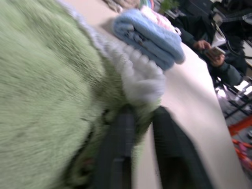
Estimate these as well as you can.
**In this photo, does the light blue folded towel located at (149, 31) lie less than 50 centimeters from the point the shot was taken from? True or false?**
True

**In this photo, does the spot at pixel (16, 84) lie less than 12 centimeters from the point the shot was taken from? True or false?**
True

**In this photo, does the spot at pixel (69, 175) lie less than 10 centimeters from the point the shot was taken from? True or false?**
True

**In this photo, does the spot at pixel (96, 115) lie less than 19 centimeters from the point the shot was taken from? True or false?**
True

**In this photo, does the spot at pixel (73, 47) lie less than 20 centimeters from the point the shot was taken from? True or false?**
True

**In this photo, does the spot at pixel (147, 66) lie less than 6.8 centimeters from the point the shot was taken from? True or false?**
False

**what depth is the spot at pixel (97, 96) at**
From the lens, the spot at pixel (97, 96) is about 9.9 centimeters away.

